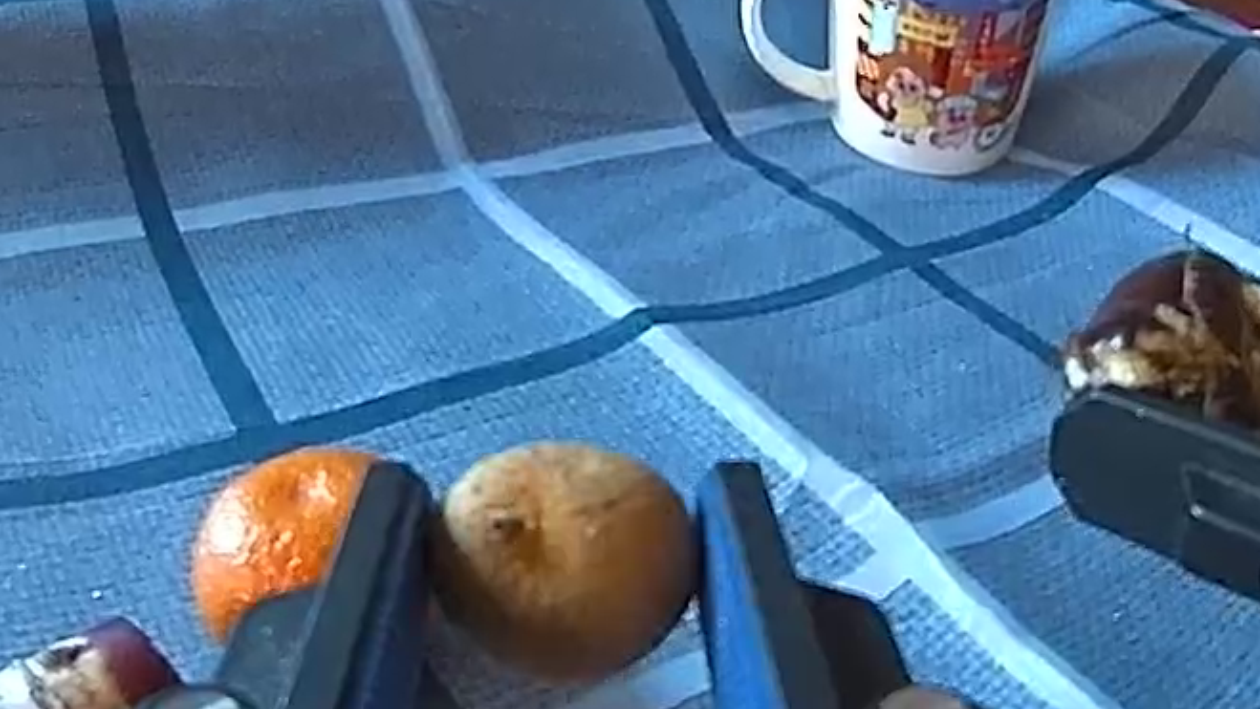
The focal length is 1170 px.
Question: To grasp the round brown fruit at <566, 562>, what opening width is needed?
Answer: 1.0 inches

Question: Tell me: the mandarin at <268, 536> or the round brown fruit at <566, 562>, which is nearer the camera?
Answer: The round brown fruit is the nearer one.

